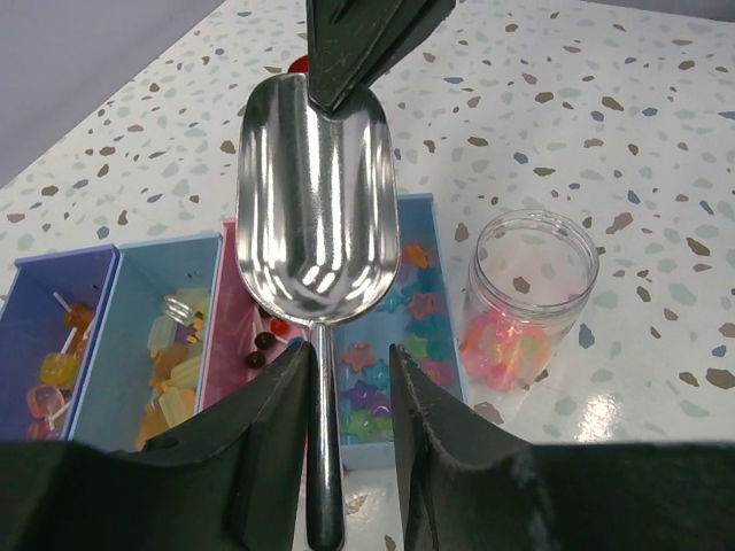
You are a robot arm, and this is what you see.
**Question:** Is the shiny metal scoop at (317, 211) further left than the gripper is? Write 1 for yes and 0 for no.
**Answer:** 1

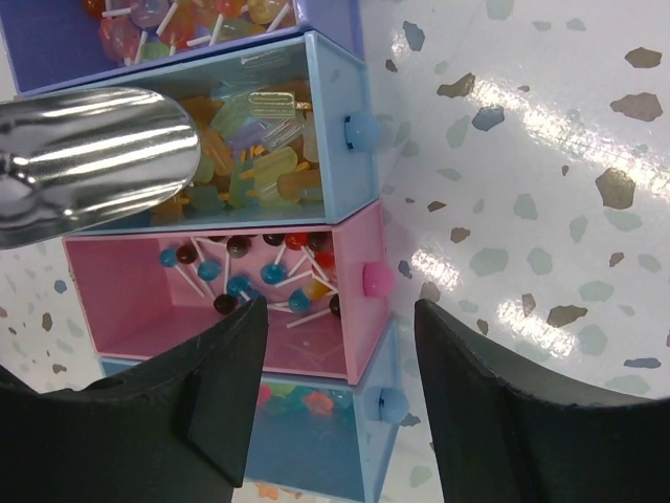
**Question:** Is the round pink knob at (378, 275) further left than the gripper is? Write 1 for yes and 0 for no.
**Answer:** 0

